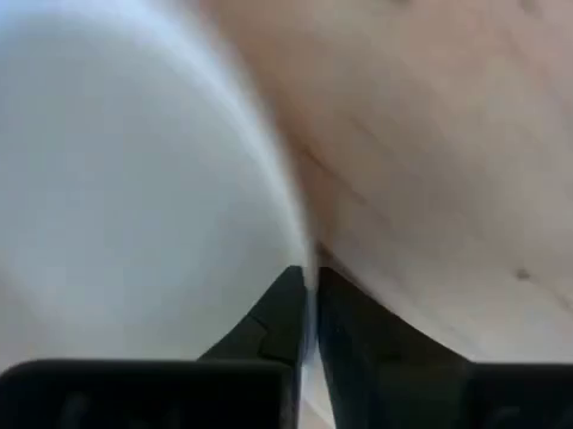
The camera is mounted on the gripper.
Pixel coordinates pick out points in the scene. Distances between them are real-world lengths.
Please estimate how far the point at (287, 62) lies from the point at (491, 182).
About 60 millimeters.
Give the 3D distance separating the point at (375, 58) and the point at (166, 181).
About 71 millimeters.
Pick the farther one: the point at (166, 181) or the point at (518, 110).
The point at (166, 181).
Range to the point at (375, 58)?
About 96 millimeters.
